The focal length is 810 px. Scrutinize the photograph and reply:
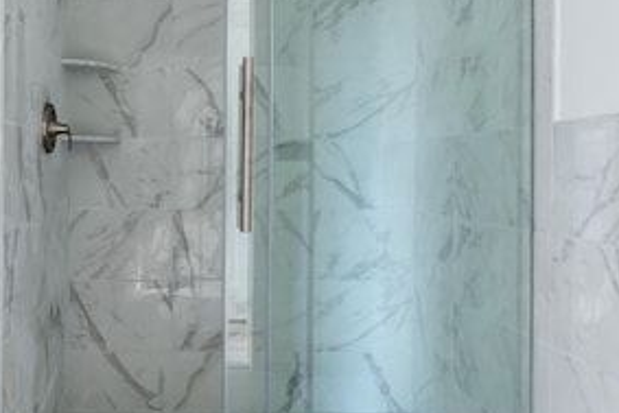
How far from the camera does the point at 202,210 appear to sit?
310cm

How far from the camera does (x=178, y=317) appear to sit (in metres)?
3.11

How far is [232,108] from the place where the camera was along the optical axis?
82.5 inches

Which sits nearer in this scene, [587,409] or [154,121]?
[587,409]

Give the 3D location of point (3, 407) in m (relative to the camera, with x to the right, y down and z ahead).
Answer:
(-0.73, 0.48, 1.89)

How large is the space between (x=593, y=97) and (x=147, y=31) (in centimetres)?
177

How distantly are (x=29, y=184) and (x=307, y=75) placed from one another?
2.73ft

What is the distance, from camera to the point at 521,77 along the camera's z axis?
2101 millimetres

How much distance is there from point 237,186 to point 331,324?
0.43 metres

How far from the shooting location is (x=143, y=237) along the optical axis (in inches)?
121

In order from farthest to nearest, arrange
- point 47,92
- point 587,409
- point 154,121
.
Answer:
1. point 154,121
2. point 47,92
3. point 587,409

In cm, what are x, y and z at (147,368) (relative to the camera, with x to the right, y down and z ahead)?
(-62, 61, 309)

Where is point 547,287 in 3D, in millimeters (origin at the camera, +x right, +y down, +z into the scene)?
(557, 186, 2039)

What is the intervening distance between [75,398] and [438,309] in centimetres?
153

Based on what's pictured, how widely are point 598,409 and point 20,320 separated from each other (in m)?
1.40

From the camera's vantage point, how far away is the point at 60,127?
2427 mm

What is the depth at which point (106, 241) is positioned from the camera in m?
3.05

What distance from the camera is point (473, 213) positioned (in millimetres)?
2150

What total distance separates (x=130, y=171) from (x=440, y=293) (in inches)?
54.5

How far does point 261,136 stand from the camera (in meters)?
2.08

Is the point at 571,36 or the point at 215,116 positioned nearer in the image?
the point at 571,36

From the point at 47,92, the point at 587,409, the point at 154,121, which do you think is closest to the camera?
the point at 587,409

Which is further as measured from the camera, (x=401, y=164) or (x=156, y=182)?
(x=156, y=182)
